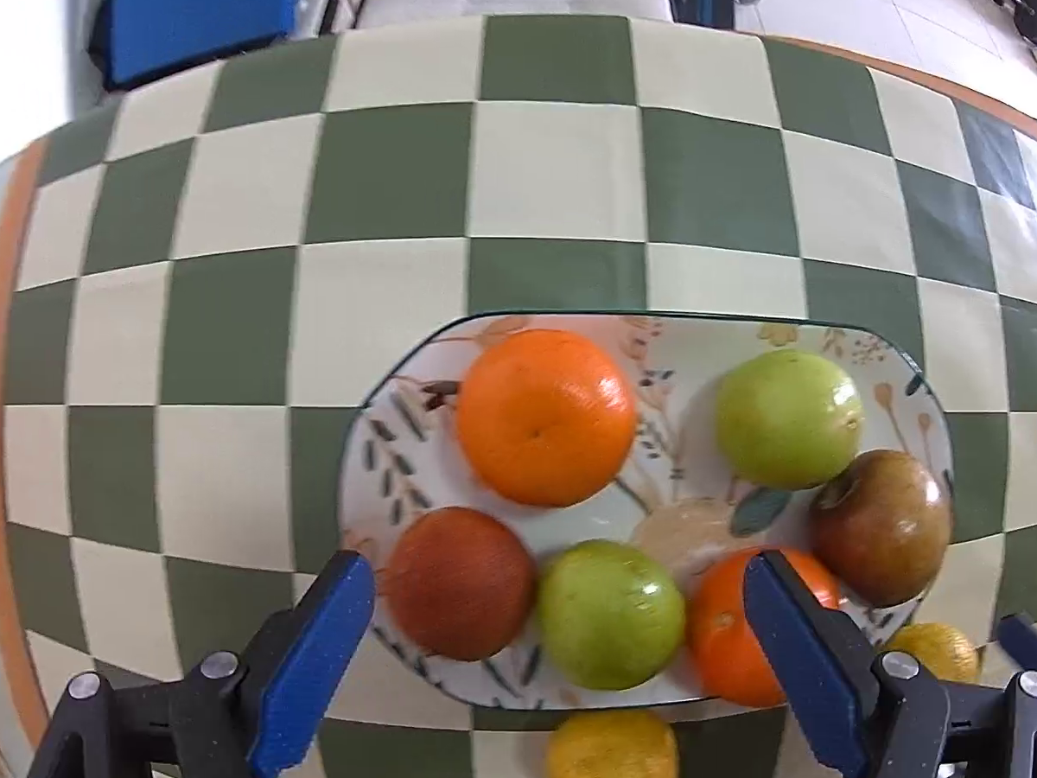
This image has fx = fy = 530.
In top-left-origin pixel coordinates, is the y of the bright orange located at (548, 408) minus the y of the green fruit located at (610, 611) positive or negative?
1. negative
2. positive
1
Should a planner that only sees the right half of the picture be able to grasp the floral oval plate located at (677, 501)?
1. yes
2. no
1
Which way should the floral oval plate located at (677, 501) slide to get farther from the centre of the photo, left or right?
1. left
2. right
2
